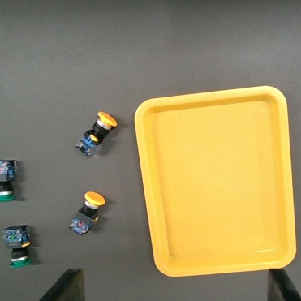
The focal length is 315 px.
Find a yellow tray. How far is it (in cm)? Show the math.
Position in the image: (214, 180)
Edges: (208, 92), (228, 272)
Size in the image = √((228 - 208)² + (272 - 92)²) = 181 px
Actual size ≈ 33.2 cm
Depth = focal length · actual size / size in the image = 315 · 33.2 / 181 = 57.8 cm
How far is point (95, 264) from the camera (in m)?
0.640
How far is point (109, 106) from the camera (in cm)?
58.4
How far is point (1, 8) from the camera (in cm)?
56.6
